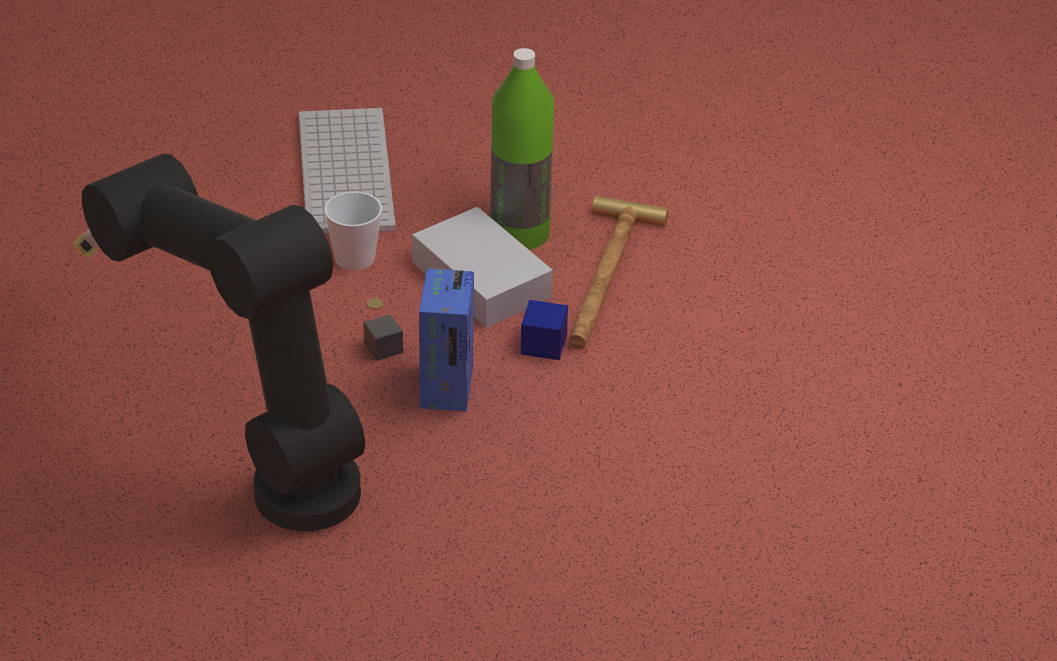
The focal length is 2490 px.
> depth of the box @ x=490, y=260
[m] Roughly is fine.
3.5 m.
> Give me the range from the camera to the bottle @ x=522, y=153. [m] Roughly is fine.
3.5 m.
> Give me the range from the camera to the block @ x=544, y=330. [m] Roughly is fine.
3.4 m.
